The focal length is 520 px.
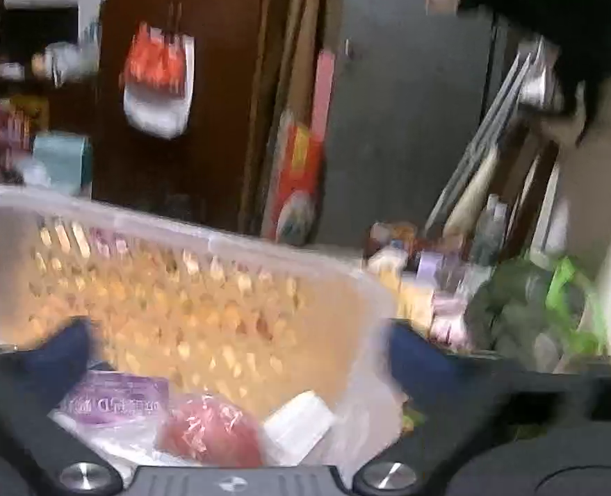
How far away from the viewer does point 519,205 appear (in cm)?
139.1

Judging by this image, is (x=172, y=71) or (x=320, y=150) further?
(x=320, y=150)

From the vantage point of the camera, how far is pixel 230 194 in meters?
2.343

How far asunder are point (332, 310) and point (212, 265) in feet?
0.253

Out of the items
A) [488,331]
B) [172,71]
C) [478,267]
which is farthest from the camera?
[172,71]

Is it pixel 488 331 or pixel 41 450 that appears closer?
pixel 41 450

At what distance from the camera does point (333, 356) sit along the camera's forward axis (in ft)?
1.000

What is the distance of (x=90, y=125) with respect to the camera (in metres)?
2.369

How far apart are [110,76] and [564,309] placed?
88.75 inches

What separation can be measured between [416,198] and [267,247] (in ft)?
7.691

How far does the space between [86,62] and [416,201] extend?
1808 millimetres

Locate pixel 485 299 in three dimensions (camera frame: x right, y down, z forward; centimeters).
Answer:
(28.9, 8.6, 79.4)

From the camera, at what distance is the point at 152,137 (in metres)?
2.306

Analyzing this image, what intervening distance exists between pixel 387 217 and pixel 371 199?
0.127 m

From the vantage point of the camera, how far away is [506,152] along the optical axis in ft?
5.127

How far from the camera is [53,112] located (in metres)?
2.364

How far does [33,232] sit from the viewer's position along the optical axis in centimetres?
32.3

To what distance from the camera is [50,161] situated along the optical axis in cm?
223.2

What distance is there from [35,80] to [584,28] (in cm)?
247.6

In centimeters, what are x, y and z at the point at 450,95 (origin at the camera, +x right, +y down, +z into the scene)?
(72.6, -73.2, 241.0)

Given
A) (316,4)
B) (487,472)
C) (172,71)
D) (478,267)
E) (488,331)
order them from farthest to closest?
(316,4) → (172,71) → (478,267) → (488,331) → (487,472)

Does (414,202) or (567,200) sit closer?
(567,200)

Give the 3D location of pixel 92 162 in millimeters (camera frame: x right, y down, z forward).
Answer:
(-1045, -413, 2383)
